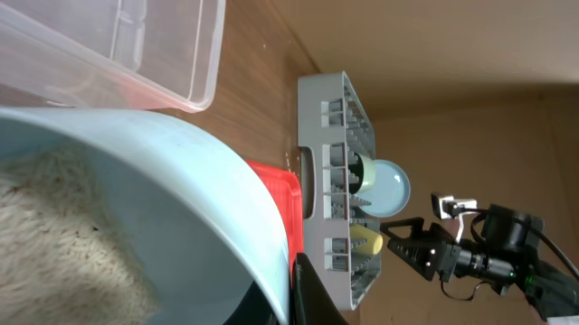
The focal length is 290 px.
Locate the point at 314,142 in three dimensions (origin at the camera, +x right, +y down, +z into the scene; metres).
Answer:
(0.049, -0.043, 0.602)

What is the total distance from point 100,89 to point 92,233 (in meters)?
0.146

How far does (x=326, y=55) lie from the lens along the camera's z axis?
2.362ft

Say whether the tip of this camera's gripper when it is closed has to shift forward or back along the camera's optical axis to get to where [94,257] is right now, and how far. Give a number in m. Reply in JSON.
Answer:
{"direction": "forward", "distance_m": 0.023}

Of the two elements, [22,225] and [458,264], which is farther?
[458,264]

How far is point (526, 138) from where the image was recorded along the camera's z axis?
954 millimetres

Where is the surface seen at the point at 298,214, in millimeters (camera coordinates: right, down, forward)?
(16, 97, 558)

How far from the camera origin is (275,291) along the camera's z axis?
0.065 meters

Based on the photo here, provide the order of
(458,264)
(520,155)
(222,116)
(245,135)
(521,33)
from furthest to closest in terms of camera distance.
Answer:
(520,155), (521,33), (458,264), (245,135), (222,116)

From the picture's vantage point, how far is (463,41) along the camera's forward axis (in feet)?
2.167

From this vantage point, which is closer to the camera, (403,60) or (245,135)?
(245,135)

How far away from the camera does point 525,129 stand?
959mm

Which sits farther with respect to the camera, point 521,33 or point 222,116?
point 521,33

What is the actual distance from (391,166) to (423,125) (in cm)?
25.3

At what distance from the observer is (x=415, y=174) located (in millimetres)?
1069

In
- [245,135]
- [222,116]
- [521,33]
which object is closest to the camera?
[222,116]

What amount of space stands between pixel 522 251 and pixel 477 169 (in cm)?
62.3

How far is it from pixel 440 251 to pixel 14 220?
476 mm

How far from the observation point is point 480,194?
0.978 metres

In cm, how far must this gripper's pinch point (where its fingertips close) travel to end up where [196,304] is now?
5.9

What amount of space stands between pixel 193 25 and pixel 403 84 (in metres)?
0.777

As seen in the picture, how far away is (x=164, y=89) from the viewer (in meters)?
0.158

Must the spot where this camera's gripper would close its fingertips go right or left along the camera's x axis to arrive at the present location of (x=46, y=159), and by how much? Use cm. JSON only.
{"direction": "left", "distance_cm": 8.5}

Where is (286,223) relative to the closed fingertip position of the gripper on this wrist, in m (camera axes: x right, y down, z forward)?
(-0.006, 0.074, 0.431)

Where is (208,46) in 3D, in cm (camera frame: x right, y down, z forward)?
(-5.6, -8.0, 20.0)

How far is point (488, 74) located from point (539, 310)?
0.630 meters

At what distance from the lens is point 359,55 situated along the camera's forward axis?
71.8 cm
